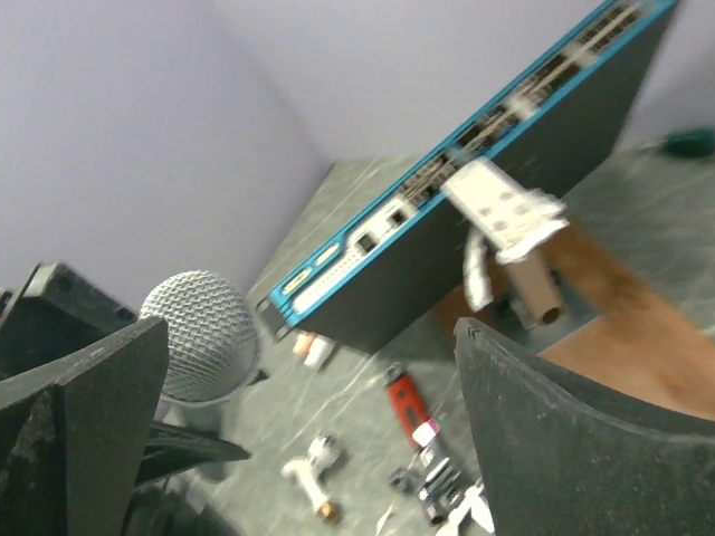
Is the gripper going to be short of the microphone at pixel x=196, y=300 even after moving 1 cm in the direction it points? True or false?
true
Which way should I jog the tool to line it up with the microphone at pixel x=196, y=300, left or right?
left
